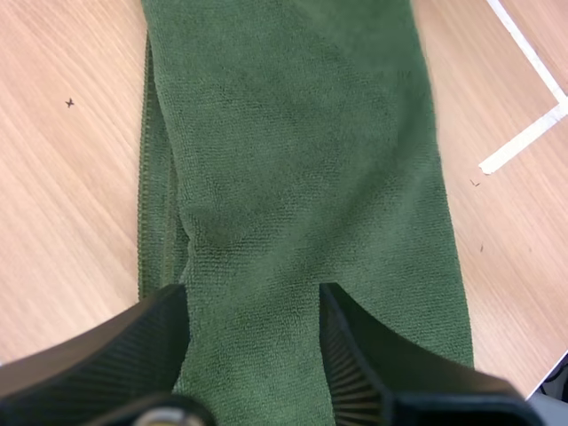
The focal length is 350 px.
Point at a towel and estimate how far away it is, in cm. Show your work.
Pixel: (290, 172)
Opposite edges: (139, 212), (447, 212)
Span in the image = 447 - 139 = 308 px
Physical span ≈ 19.7 cm
Depth = focal length * physical span / span in the image = 350 * 19.7 / 308 = 22.4 cm
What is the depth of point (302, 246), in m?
0.208
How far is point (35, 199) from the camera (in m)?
0.190
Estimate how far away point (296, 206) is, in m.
0.212
